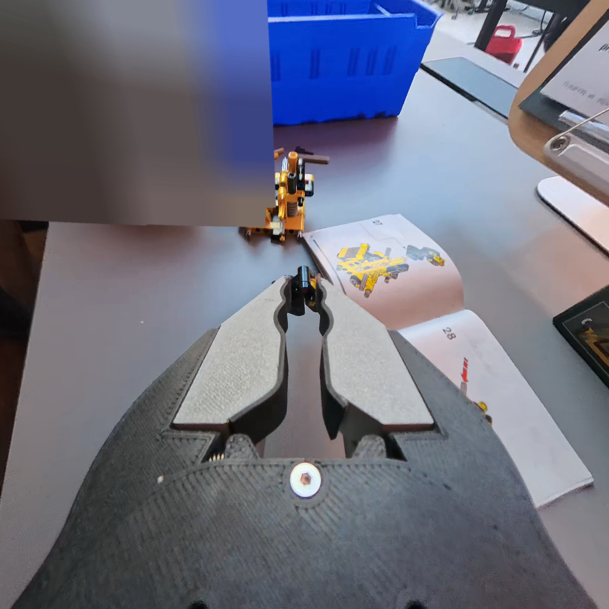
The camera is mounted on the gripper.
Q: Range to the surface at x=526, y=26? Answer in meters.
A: 3.081 meters.
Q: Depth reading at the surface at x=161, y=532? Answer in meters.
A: 0.043 meters.
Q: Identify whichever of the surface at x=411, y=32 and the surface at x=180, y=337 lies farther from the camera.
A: The surface at x=411, y=32.
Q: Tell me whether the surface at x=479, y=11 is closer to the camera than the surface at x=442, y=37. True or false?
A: False.
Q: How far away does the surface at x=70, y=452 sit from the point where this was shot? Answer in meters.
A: 0.150 meters.
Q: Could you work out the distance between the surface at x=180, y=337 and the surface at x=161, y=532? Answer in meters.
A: 0.162 meters.
